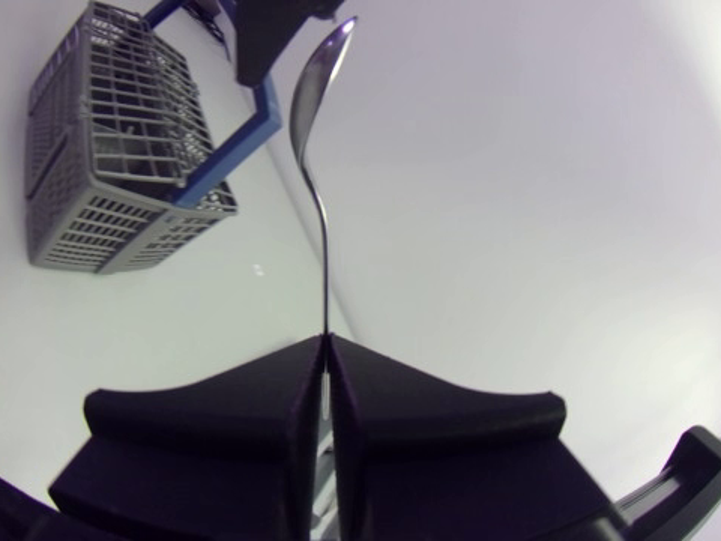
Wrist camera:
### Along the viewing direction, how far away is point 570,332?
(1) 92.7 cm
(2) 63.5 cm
2

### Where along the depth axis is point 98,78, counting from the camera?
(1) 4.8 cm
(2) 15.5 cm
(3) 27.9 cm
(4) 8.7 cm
2

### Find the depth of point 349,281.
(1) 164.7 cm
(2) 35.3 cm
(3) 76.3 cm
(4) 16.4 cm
3

